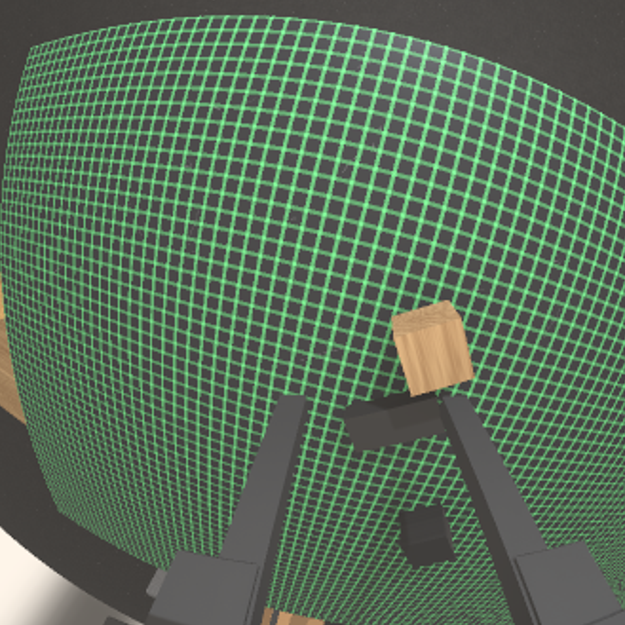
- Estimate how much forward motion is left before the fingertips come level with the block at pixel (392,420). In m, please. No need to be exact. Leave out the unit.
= 0.03
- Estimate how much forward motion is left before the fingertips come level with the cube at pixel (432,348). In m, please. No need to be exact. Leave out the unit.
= 0.01
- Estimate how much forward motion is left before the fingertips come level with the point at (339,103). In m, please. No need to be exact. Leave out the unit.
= 0.04
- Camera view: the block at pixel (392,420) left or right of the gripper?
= right
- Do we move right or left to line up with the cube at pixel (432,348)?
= right
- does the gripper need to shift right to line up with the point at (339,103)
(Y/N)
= N
